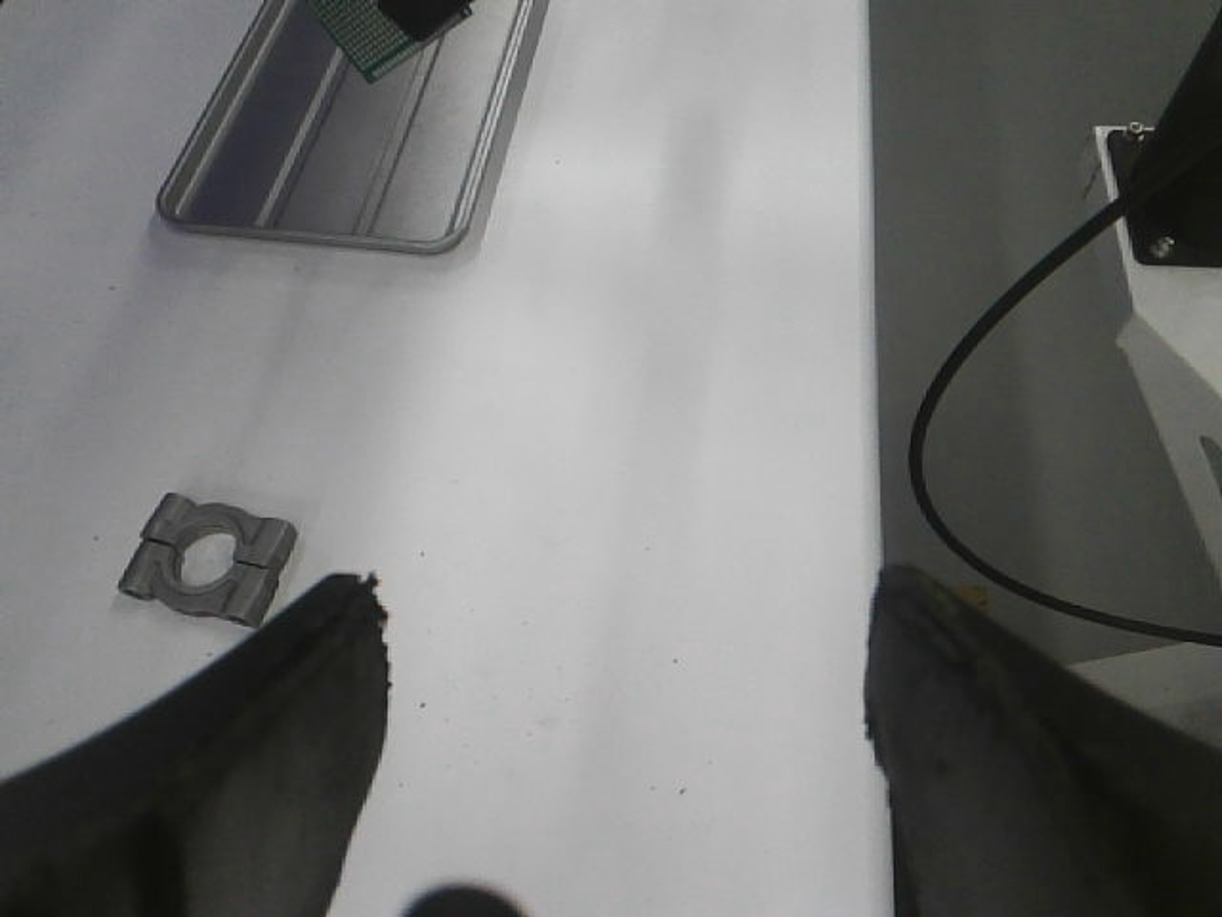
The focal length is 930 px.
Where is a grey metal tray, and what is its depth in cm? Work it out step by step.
Position in the image: (302, 153)
Edge pixels: (211, 101), (509, 129)
Apparent size = √((509 - 211)² + (129 - 101)²) = 299 px
True size ≈ 15.0 cm
Depth = focal length · true size / apparent size = 930 · 15.0 / 299 = 46.7 cm
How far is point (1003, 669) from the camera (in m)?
0.09
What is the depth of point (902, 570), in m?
0.11
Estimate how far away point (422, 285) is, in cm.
41.8
